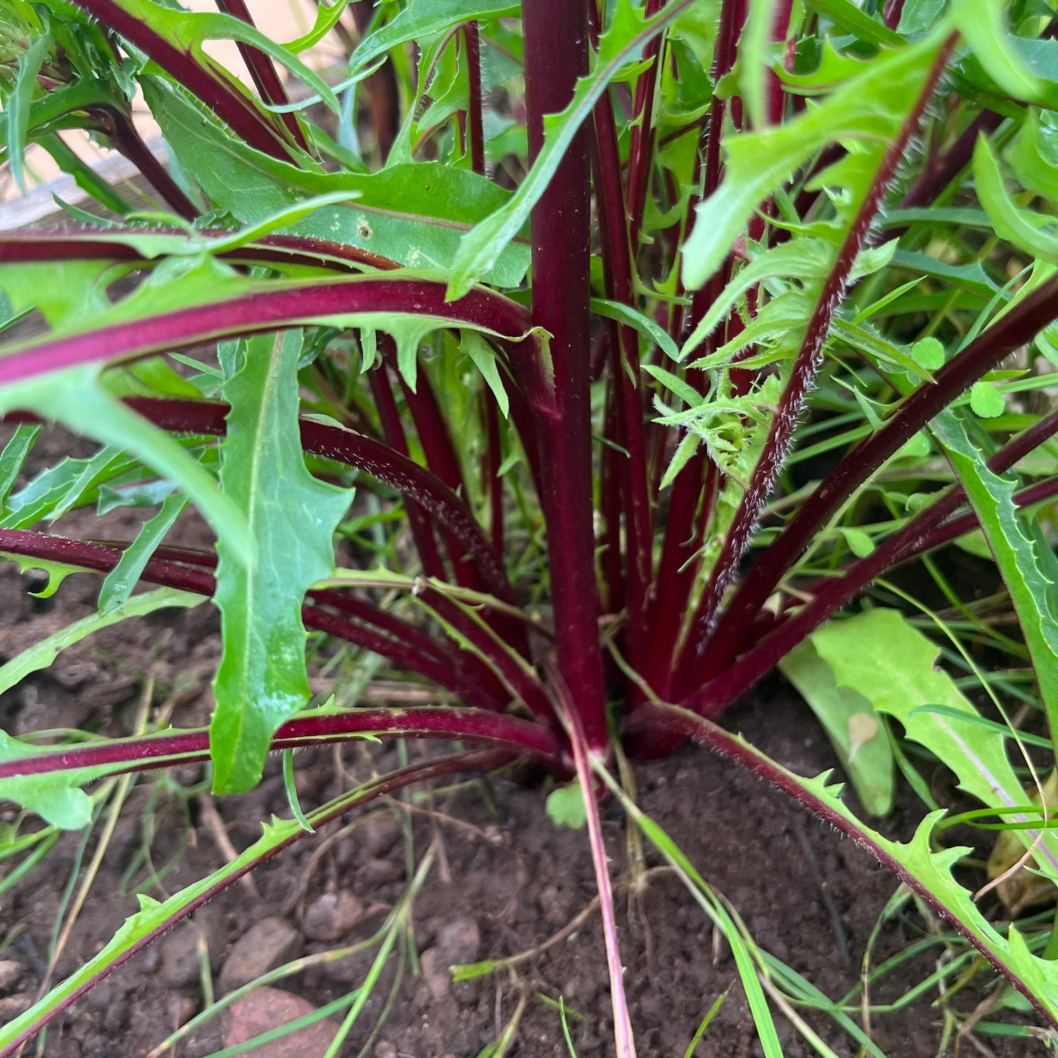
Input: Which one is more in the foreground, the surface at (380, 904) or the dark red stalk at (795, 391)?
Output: The dark red stalk at (795, 391)
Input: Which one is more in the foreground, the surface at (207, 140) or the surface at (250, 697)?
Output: The surface at (250, 697)
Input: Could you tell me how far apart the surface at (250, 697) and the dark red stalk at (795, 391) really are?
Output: 121 millimetres
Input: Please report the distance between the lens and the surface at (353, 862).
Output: 322 millimetres
